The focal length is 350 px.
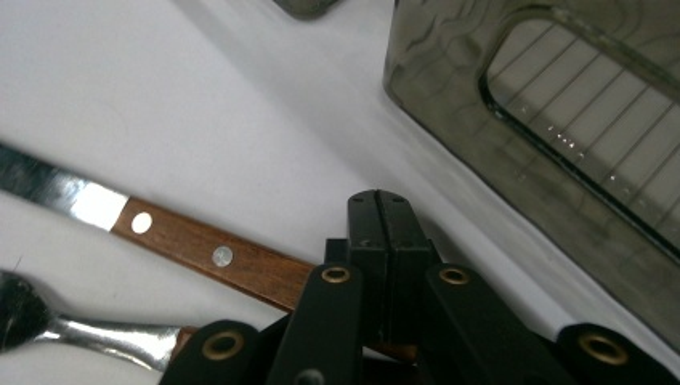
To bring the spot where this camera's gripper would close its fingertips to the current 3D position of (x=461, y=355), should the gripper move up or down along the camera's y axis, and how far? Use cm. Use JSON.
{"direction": "down", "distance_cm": 1.9}

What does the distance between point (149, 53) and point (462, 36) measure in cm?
11.7

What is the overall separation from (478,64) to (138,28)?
13.2 centimetres

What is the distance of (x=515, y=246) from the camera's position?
0.11 meters

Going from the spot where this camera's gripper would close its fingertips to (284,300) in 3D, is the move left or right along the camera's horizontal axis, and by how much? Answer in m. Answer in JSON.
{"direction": "left", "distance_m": 0.022}

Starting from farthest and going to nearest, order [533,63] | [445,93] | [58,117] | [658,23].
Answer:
[58,117]
[445,93]
[533,63]
[658,23]

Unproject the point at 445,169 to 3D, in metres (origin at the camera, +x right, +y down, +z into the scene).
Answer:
(0.036, -0.008, 0.119)

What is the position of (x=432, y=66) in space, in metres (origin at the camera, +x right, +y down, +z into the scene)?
(0.026, -0.036, 0.099)

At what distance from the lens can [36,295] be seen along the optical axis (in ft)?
0.34

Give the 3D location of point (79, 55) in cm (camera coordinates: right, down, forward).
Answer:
(-10.2, -5.4, 13.5)

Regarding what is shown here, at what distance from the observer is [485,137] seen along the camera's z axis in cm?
10.1

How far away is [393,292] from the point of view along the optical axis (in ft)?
0.24

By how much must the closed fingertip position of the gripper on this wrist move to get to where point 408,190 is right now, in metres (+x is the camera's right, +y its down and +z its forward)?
(0.014, -0.007, 0.004)

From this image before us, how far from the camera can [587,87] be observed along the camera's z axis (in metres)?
0.07

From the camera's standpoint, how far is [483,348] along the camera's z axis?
0.05 m

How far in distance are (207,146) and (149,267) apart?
0.04 metres

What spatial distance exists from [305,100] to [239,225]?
5.1cm

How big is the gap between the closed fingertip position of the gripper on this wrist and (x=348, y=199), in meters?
0.007

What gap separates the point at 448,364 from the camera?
0.193 ft

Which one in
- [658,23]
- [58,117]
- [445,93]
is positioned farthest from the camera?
[58,117]

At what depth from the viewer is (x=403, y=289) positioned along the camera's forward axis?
73mm

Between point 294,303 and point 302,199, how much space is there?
40mm

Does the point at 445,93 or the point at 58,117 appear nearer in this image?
the point at 445,93

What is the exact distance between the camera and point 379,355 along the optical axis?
0.09 meters

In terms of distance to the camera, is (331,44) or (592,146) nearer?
(592,146)

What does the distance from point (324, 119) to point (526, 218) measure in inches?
2.97

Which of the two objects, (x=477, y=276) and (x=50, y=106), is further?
(x=50, y=106)
